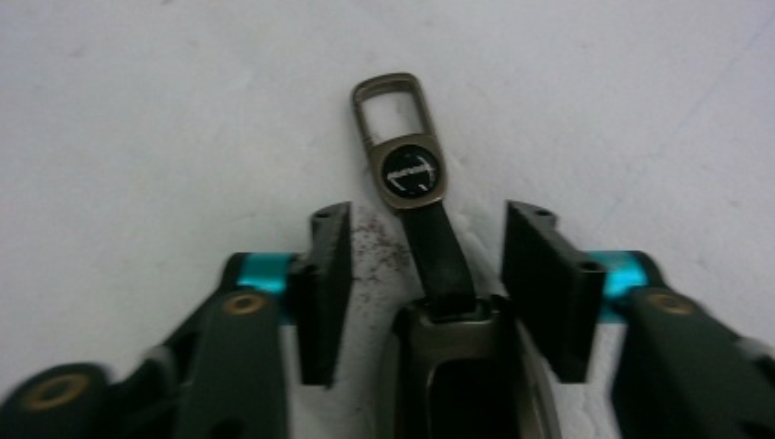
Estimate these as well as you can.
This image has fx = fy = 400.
Input: Is the round black badge small enough across to fit a 2.6 cm opening? Return a boolean.
Output: True
